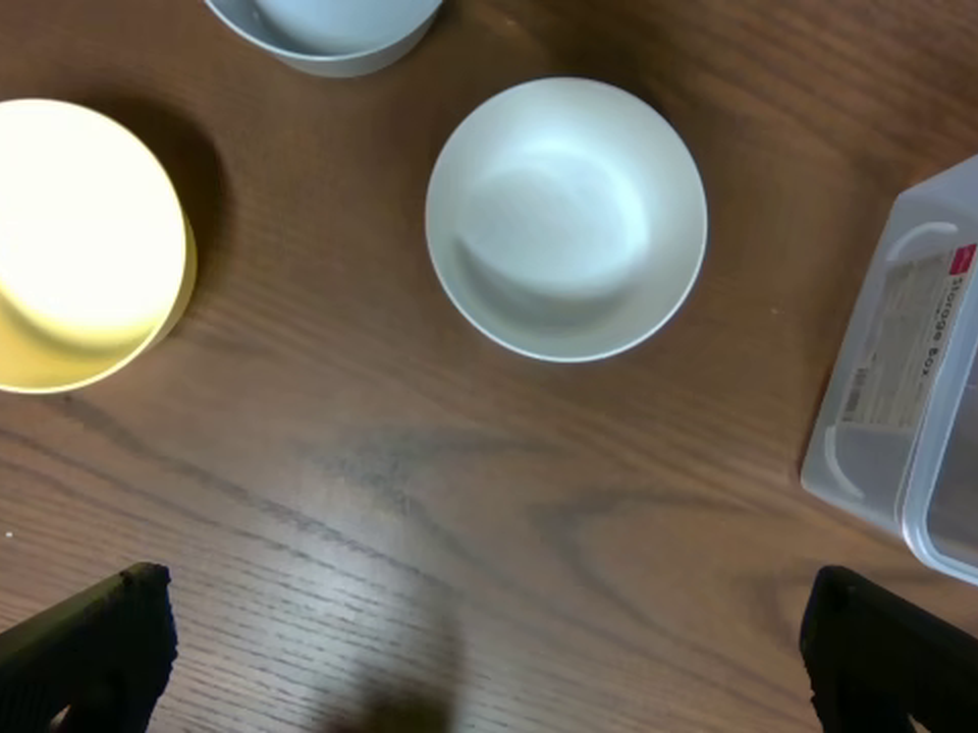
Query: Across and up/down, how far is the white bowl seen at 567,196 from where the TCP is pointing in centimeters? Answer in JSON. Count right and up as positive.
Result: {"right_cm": 4.3, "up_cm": 0.6}
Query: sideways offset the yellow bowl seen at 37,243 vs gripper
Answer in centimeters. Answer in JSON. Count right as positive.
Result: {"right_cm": -20.6}
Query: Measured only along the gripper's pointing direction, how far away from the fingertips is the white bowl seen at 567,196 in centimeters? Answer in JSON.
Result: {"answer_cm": 25.5}
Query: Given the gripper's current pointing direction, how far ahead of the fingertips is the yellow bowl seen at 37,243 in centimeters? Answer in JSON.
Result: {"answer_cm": 23.0}
